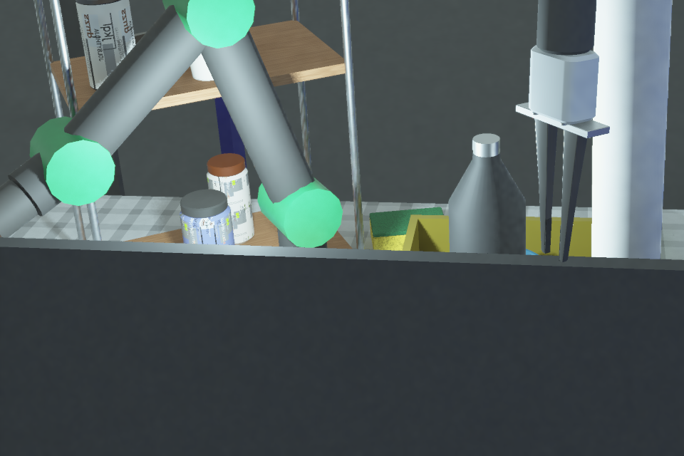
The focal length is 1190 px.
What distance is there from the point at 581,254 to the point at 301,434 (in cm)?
58.8

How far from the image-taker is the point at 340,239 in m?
1.767

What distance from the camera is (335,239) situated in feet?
5.793

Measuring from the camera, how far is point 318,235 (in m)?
1.520

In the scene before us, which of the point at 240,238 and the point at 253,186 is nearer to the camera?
the point at 240,238

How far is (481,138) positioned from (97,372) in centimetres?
48.9

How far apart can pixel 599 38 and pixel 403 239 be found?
25.70 inches

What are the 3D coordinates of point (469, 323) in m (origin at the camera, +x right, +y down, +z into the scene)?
(0.123, 0.092, 1.145)

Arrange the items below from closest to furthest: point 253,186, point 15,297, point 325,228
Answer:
point 15,297
point 325,228
point 253,186

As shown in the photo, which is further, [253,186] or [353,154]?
[253,186]

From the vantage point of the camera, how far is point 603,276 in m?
1.094

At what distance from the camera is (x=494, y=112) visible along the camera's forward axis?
179.62 inches

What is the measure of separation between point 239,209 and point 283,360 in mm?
566

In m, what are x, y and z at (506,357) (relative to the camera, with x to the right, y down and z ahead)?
(0.160, 0.126, 1.155)

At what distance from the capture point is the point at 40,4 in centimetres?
161.2

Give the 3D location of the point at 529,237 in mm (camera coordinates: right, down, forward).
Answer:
(262, 13, 1661)

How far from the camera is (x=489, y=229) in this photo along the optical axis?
131.9 centimetres

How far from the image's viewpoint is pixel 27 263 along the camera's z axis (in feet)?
3.976

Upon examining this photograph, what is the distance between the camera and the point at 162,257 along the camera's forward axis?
1.177 meters

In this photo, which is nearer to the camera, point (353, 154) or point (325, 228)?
point (325, 228)

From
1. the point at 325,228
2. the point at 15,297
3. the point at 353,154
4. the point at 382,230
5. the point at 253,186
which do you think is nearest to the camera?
the point at 15,297

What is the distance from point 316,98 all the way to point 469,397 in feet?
12.178

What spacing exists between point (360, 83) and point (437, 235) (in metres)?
3.320
